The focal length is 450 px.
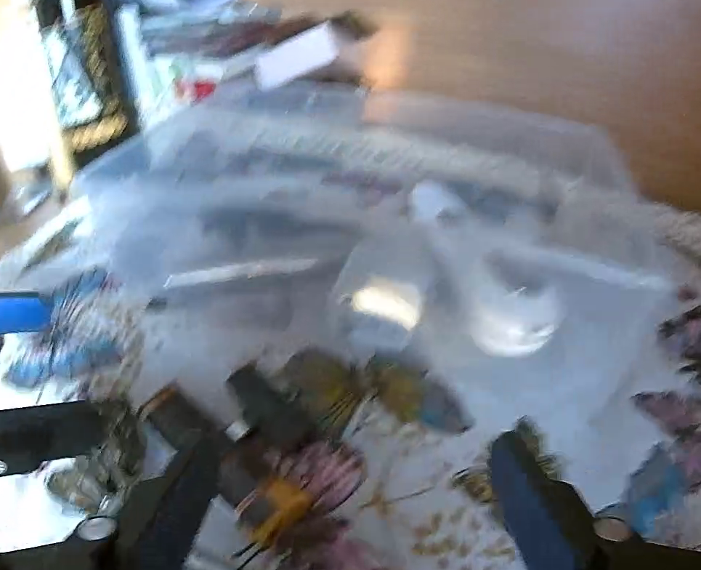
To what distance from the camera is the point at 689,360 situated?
18.6 cm

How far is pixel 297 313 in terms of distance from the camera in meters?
0.215

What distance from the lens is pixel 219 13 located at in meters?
0.360

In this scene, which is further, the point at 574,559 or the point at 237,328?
the point at 237,328

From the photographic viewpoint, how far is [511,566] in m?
0.116

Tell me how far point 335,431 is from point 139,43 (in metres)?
0.342

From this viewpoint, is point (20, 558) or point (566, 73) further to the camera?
point (566, 73)

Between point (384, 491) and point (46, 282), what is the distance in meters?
0.246

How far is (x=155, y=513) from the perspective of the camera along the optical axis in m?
0.078

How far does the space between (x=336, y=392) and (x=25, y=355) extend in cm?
17.0

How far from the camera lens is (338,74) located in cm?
33.4

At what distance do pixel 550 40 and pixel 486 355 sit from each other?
293 millimetres

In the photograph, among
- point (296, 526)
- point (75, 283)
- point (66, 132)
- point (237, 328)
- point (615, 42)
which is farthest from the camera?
point (66, 132)

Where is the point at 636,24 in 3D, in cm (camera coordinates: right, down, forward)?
(22.6, -21.6, 26.0)

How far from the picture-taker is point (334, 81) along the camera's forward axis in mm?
338

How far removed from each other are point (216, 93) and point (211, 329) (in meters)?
0.229

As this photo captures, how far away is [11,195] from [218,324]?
38.0 cm

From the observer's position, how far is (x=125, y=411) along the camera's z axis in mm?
165

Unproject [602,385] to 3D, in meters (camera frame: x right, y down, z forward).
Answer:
(0.094, 0.035, 0.145)

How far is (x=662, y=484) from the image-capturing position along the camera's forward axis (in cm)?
13.2

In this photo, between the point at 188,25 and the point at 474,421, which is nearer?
the point at 474,421

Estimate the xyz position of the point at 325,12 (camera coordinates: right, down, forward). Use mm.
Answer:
(-24, -258, 368)

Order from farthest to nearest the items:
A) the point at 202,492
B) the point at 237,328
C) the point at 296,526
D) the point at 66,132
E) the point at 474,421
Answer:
the point at 66,132, the point at 237,328, the point at 474,421, the point at 296,526, the point at 202,492
